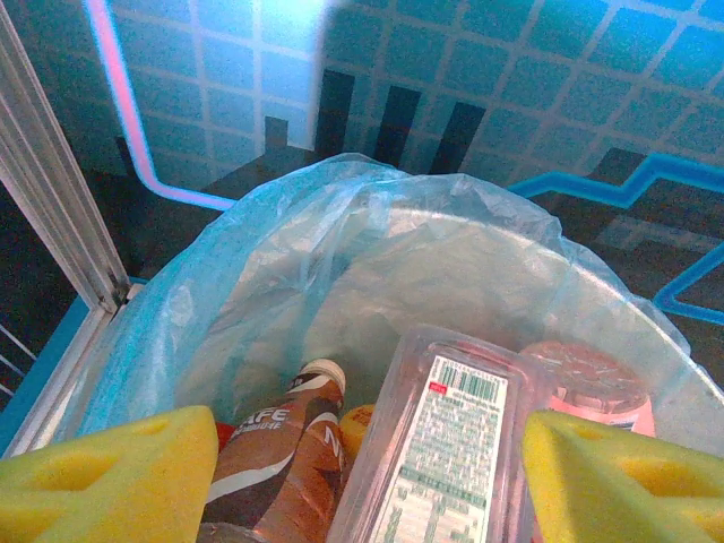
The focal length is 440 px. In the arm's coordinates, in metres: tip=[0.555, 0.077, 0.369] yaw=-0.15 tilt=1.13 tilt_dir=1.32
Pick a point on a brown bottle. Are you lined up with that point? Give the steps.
Brown bottle: pixel (277, 454)
Spot straight below the gripper: (313, 512)
Error right in the image ~ -0.018 m
Error up in the image ~ 0.023 m
Image right, in the arm's axes = (cos(yaw), sin(yaw)) = (cos(-0.15), sin(-0.15)) = (0.989, -0.149)
Image up, in the arm's axes = (-sin(yaw), cos(yaw)) = (0.149, 0.989)
Move = error right * image right + error up * image up = -0.018 * (0.989, -0.149) + 0.023 * (0.149, 0.989) = (-0.014, 0.025) m
Target = tip + move = (0.555, 0.077) + (-0.014, 0.025) = (0.541, 0.102) m
Length of the move = sqrt((-0.014)**2 + 0.025**2) = 0.029 m
Lined up (within 0.02 m)? 0.029 >= 0.02, so no
